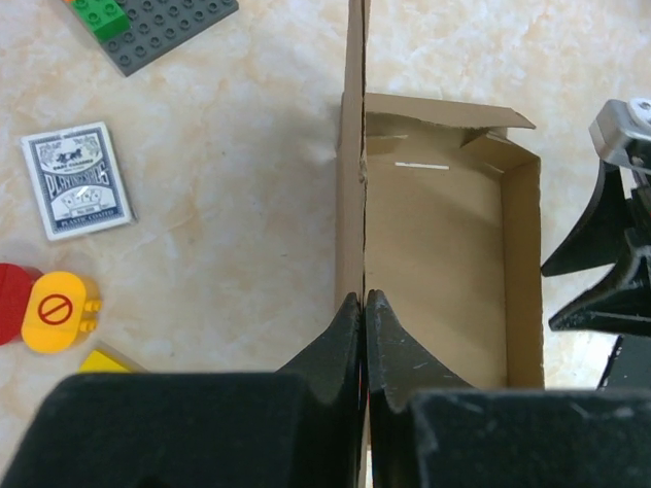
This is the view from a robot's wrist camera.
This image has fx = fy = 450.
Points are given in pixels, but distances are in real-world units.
How much distance lies between the point at [537, 446] and the point at [440, 45], point to point? approx 20.3 in
What is the depth value of the point at [140, 176]? Depth: 16.4 in.
What is the direct line distance between the point at [80, 452] and the point at [499, 53]? They're about 21.7 in apart.
As seen in the photo, which lies farther from the camera: the point at [537, 446] or the point at [499, 53]? The point at [499, 53].
